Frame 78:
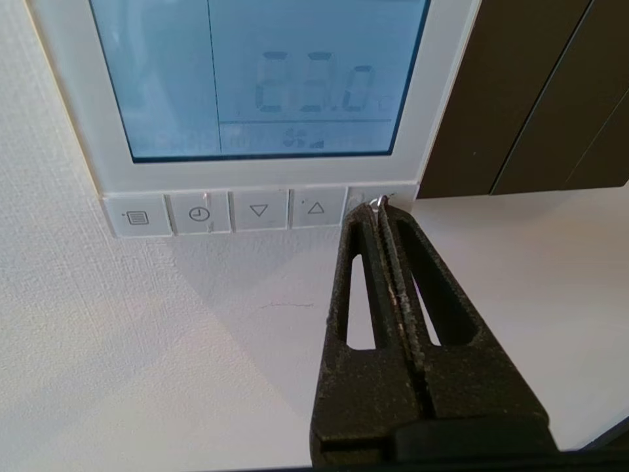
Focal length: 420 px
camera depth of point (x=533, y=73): 105mm
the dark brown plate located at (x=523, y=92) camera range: 108mm
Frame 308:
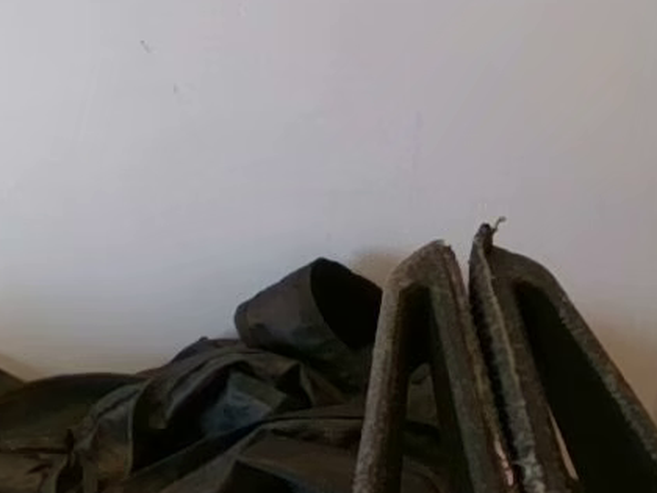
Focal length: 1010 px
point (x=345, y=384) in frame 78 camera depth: 76mm
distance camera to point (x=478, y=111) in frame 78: 110mm
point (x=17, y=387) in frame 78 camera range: 181mm
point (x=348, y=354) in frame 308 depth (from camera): 677mm
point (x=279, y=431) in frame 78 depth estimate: 257mm
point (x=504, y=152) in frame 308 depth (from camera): 666mm
